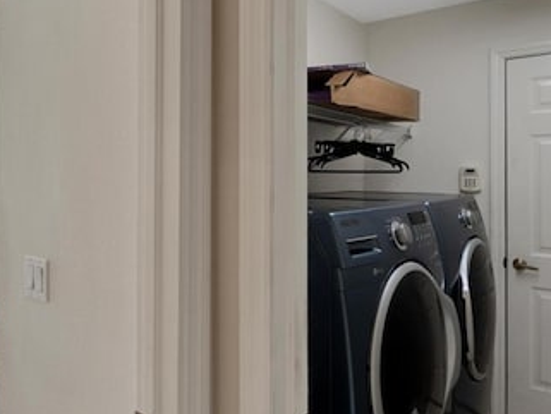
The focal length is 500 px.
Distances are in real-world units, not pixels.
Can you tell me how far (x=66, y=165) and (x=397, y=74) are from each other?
2545mm

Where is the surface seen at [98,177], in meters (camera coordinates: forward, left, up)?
(1.02, 0.38, 0.06)

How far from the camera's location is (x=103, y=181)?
1015 millimetres

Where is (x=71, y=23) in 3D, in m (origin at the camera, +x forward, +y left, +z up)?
(1.07, 0.47, 0.42)

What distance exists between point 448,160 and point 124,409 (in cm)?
252

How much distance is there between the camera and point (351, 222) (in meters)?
1.27

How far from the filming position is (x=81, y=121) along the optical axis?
1052 millimetres

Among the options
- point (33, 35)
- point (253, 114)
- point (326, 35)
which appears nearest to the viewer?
point (253, 114)

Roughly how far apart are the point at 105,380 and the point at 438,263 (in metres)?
1.05

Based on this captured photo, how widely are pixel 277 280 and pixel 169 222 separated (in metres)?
0.21

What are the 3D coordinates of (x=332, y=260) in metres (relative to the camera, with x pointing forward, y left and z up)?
(1.20, -0.12, -0.12)

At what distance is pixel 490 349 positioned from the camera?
6.89 feet

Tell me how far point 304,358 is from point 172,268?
29cm

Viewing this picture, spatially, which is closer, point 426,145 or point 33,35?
point 33,35

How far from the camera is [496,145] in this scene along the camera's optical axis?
2930 millimetres

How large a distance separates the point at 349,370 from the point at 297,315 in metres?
0.35

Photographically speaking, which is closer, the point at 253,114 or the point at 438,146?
the point at 253,114

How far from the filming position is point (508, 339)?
9.77ft

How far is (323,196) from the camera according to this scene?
1.99 m

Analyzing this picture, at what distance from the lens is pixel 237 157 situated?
887 mm

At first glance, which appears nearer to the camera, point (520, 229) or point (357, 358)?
point (357, 358)

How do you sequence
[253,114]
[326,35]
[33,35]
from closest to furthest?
[253,114] → [33,35] → [326,35]

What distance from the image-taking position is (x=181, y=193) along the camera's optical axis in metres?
0.85
